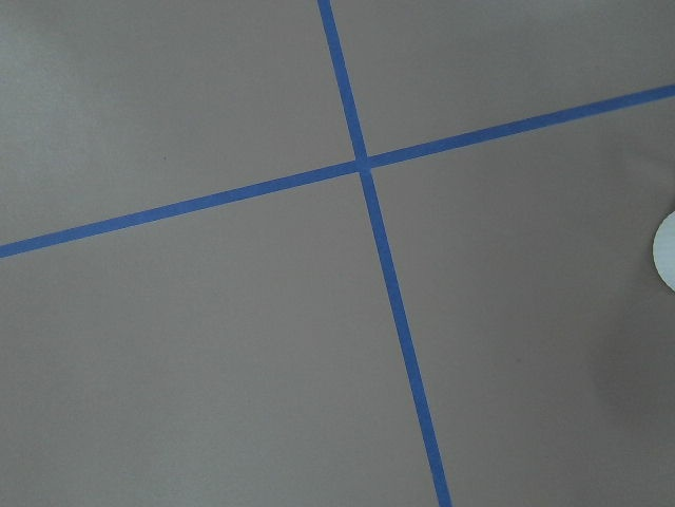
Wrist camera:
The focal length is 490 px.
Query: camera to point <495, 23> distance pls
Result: Approximately 0.406 metres.
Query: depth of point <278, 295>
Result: Looks like 0.401 metres.
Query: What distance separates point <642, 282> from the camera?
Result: I'd estimate 0.393 metres.
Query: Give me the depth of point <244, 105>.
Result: Point <244, 105> sits about 0.409 metres away.
